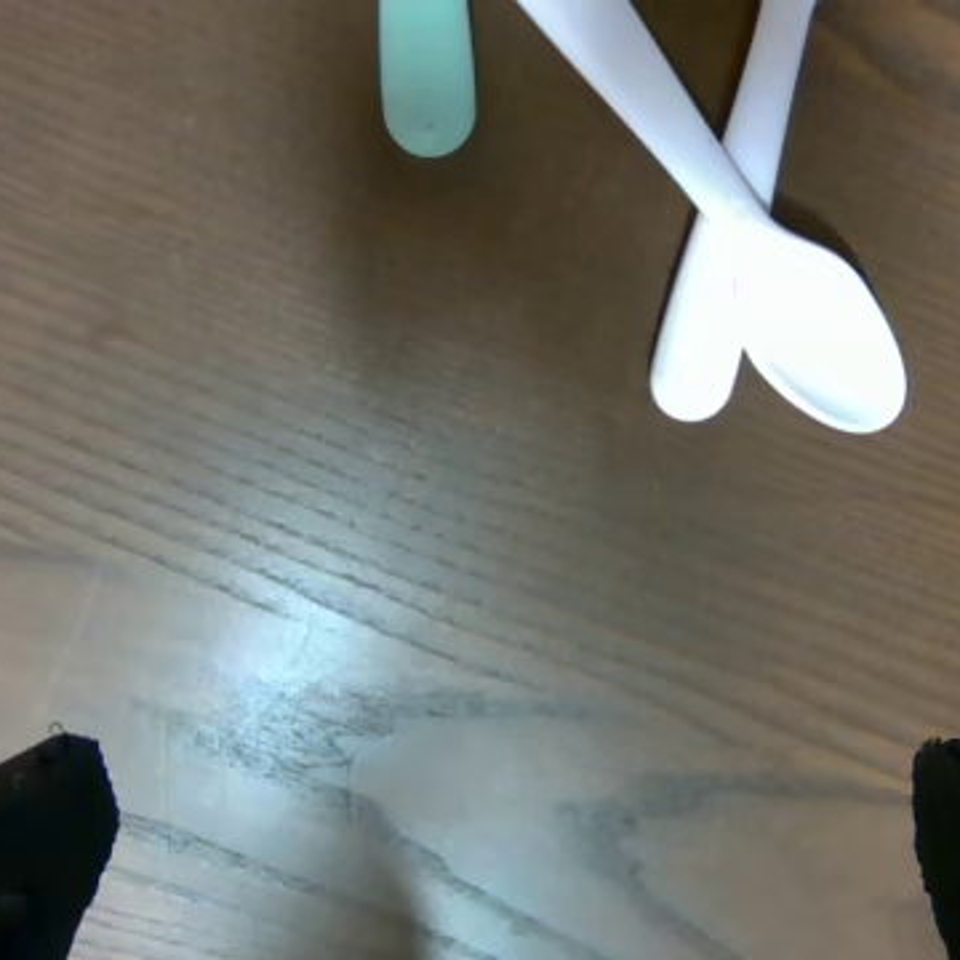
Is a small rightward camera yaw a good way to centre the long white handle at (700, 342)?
Yes
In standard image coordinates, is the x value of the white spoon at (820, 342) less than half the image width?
No
